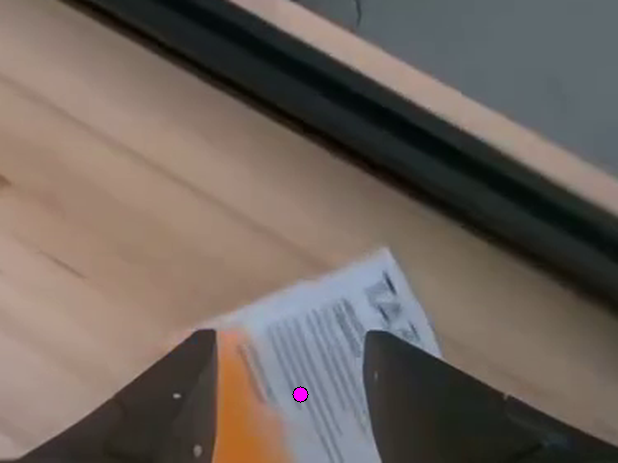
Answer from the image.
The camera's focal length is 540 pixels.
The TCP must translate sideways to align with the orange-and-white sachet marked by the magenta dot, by 0.6 centimetres to the right.
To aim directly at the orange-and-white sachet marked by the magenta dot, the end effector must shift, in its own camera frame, down.
